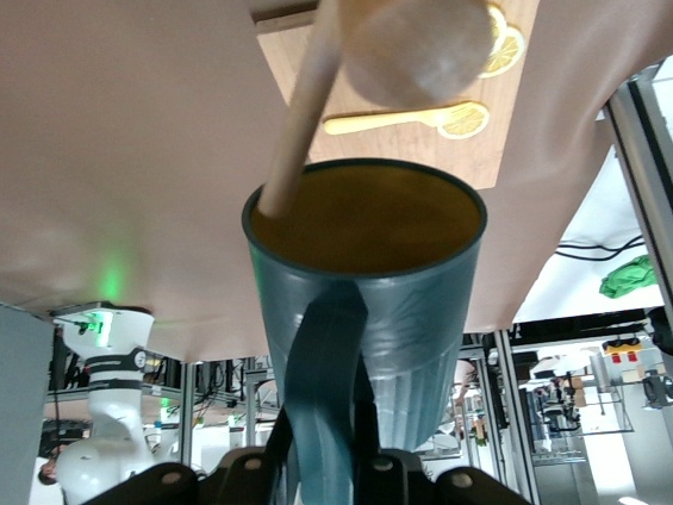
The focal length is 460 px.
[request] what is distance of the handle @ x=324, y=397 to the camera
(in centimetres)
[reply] Roughly 11.4 centimeters from the viewpoint.
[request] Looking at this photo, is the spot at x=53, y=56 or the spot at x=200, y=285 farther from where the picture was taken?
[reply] The spot at x=200, y=285, it's more distant.
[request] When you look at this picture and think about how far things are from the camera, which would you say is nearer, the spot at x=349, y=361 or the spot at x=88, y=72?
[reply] Going with the spot at x=349, y=361.
